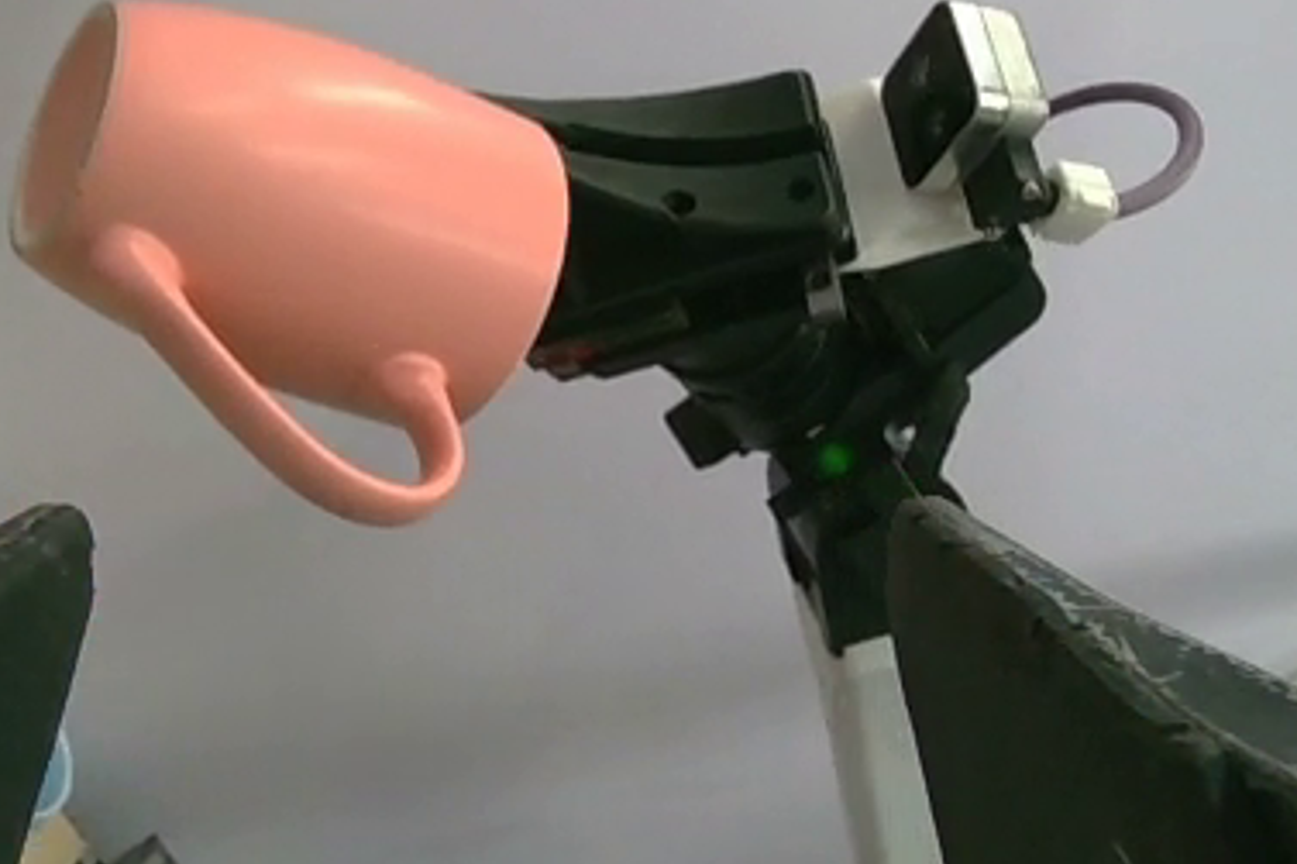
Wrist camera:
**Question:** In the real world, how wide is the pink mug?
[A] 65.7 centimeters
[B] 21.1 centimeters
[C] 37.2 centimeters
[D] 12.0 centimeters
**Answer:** [D]

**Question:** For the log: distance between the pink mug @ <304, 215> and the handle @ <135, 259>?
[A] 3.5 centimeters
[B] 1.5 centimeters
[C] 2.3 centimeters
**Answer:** [A]

